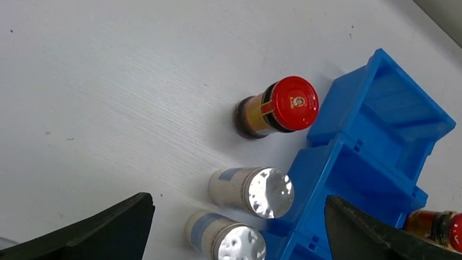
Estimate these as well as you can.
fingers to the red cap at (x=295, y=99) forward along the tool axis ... 21.6 cm
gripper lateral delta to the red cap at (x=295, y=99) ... right 6.1 cm
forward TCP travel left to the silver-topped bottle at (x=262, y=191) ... 11.3 cm
